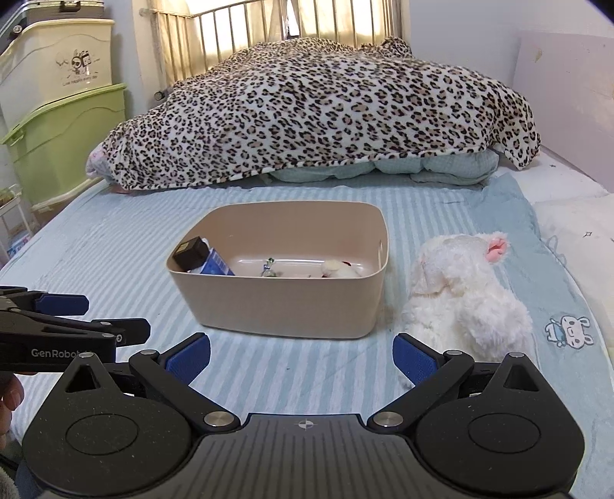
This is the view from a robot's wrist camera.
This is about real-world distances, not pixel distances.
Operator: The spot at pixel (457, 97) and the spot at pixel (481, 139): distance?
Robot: Somewhere around 0.129 m.
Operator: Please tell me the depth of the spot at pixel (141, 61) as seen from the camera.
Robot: Looks like 1.113 m.
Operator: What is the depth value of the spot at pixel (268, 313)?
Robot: Approximately 0.357 m.
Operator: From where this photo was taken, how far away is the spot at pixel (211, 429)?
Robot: It's about 0.054 m away.
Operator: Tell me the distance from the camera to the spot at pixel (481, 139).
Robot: It's roughly 0.601 m from the lens.
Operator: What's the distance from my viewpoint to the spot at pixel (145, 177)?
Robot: It's roughly 0.841 m from the lens.
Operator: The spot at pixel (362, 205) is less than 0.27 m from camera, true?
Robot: No
